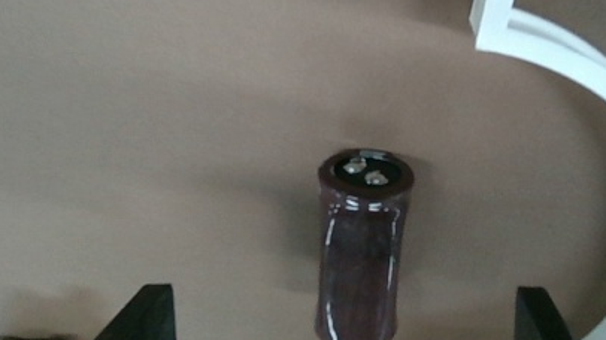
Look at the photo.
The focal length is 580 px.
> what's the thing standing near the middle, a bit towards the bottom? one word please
capacitor
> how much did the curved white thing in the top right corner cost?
i can't tell its price from the photo.
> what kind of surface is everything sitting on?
it's a plain, smooth-looking beige or tan surface.
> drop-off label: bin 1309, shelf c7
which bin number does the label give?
the label says bin 1309.
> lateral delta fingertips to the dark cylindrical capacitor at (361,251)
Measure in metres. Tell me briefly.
Looks like 0.005 meters to the right.
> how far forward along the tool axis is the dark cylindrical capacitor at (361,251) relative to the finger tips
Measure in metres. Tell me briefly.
Still 0.013 meters.
